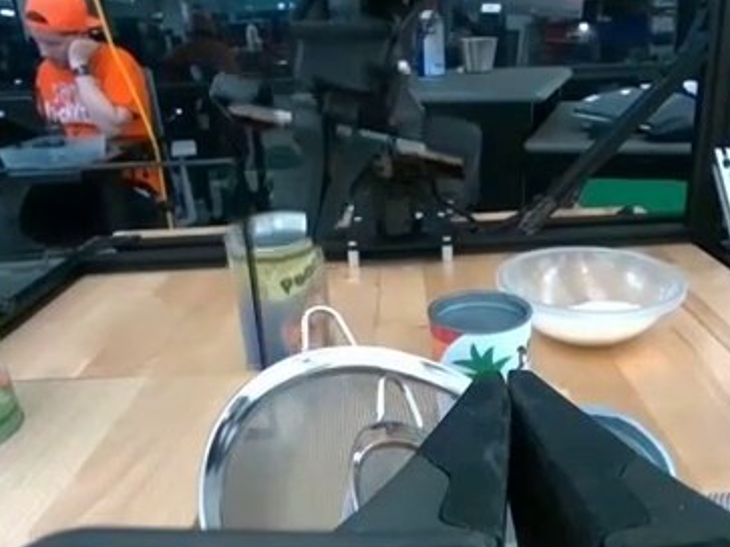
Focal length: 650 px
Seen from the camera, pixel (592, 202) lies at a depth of 1060 mm.
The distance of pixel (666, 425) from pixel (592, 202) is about 715 mm.
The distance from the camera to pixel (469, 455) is 72 mm.
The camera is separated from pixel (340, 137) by 442 mm.
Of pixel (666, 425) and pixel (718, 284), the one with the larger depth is pixel (718, 284).
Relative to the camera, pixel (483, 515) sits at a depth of 59 mm.
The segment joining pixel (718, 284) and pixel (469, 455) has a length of 653 mm.
